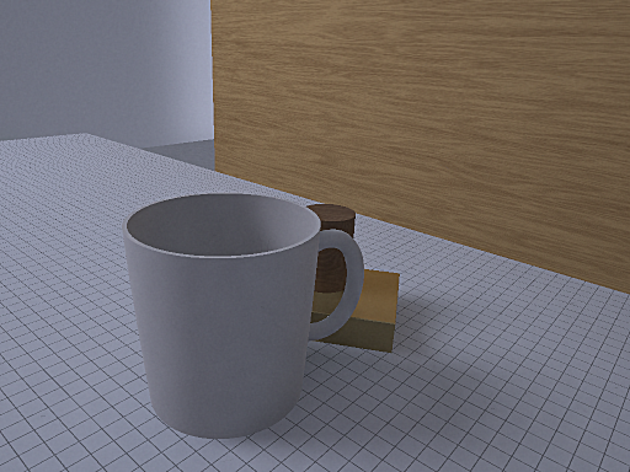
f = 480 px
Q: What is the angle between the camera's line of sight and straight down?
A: 69°
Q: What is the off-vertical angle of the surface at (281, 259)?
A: 2°
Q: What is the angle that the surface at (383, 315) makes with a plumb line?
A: 89°
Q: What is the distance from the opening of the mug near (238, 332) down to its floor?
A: 8.7 cm
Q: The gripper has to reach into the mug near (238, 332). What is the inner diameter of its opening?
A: 8.8 cm
